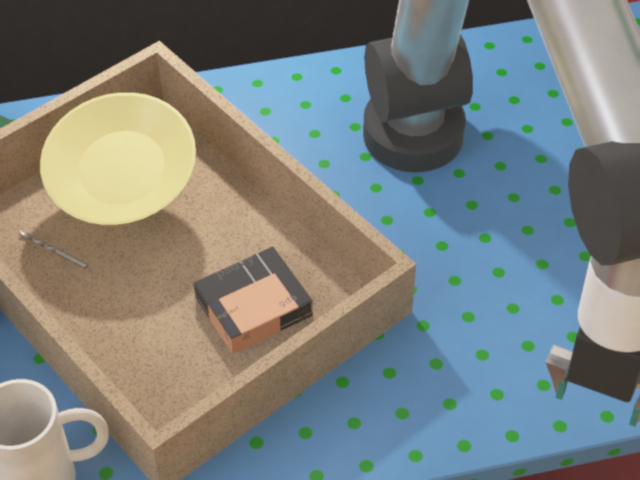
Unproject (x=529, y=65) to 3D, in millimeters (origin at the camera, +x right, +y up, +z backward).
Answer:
(237, 197, -1499)

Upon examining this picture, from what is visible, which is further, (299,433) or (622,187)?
(299,433)

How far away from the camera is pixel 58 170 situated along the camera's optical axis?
1309 mm

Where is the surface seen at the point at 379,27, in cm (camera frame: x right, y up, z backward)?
(7.7, 27.6, -172.2)

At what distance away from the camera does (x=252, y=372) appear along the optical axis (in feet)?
3.77

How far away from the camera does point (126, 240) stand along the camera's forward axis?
4.383 ft

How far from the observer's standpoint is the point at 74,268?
4.310 feet

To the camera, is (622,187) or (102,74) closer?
(622,187)

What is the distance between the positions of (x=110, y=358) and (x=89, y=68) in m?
0.54

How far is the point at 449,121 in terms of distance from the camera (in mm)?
1395

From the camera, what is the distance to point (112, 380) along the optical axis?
123.0 centimetres

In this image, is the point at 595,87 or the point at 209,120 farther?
the point at 209,120

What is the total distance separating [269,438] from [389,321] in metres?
0.17

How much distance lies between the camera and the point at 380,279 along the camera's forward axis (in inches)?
47.75

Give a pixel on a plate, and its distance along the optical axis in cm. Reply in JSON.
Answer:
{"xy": [117, 158], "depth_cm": 132.5}

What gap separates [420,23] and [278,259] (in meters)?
0.26

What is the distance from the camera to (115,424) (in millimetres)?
1159

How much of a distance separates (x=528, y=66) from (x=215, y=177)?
384 millimetres
